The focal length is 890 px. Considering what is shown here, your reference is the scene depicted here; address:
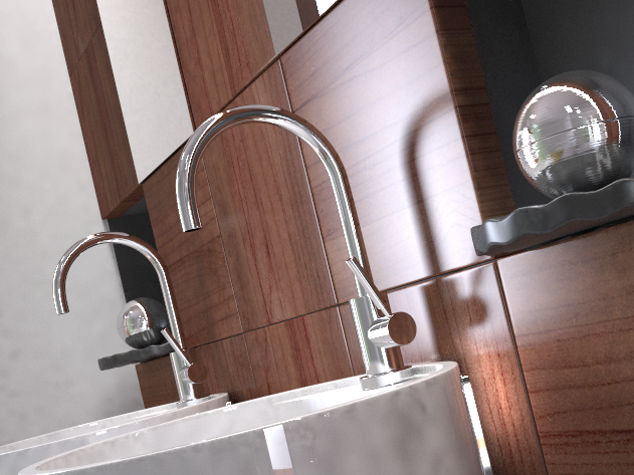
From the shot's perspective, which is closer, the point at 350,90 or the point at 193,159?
the point at 193,159

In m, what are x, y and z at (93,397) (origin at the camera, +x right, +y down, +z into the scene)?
(-0.46, 0.33, 1.87)

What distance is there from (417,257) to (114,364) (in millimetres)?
933

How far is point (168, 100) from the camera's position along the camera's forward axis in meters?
1.48

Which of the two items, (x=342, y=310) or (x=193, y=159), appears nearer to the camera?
(x=193, y=159)

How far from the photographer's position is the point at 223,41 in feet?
4.15

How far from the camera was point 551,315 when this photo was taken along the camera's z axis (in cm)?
76

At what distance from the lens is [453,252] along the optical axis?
87cm

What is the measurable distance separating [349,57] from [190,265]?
64 cm

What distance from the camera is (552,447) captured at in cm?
78

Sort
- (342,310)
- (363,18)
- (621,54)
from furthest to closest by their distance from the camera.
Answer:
(342,310) > (363,18) > (621,54)

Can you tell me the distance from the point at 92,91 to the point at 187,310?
0.55 m

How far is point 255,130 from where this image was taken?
1.22m

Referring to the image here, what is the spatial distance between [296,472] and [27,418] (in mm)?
1302

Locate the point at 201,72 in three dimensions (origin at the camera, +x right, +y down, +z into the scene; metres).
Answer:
(-0.17, -0.24, 1.35)

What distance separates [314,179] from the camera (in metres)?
1.10

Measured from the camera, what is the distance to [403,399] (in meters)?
0.70

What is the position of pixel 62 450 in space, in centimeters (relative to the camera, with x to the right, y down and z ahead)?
(-34, 28, 120)

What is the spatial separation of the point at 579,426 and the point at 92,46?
1356mm

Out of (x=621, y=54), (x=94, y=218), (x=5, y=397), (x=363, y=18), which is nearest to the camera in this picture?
(x=621, y=54)

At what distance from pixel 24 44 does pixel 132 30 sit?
49 cm

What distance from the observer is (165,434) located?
1.01 m

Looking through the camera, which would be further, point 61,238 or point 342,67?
point 61,238
